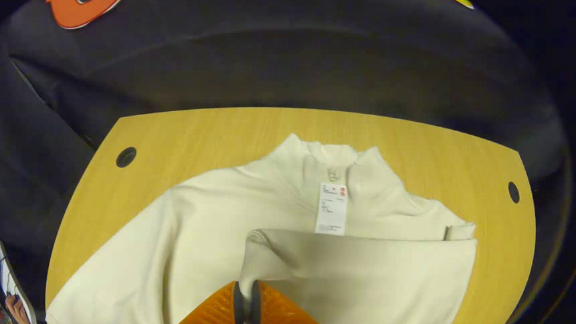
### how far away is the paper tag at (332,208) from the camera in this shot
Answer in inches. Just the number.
10.9

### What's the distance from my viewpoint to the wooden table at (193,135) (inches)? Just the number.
15.2

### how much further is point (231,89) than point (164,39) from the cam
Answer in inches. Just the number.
4.5

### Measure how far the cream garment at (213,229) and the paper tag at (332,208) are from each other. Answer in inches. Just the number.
6.4

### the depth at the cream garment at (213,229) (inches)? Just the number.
10.1

